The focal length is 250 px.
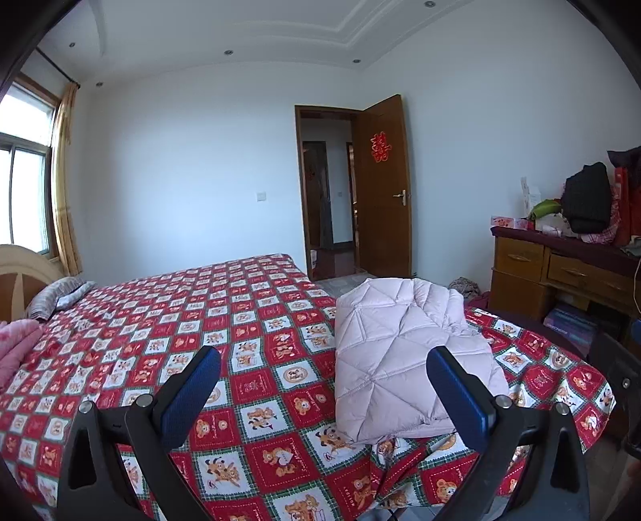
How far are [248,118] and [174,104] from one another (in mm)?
769

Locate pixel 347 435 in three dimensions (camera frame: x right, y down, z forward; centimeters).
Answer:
(3.2, 20.5, 25.7)

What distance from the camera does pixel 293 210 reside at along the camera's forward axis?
7.314ft

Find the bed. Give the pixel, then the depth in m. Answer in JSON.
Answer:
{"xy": [240, 321], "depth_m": 0.649}

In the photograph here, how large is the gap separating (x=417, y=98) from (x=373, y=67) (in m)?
0.84

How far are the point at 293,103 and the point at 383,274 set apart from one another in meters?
1.97

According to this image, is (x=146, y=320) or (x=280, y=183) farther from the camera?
(x=280, y=183)

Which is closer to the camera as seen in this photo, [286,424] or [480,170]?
[286,424]

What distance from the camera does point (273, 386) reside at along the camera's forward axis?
40.5 centimetres

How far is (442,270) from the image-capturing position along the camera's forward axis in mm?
1792

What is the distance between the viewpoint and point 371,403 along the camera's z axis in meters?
0.27

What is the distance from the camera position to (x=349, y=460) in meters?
0.26

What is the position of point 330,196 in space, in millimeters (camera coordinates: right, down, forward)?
(127, -1213, 3757)

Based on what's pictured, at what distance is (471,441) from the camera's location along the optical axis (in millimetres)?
54

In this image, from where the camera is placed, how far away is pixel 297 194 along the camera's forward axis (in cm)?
220.8

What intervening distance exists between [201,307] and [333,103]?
237.4 centimetres

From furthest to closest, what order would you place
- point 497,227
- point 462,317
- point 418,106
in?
1. point 418,106
2. point 497,227
3. point 462,317

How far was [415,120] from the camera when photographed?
165.9 cm
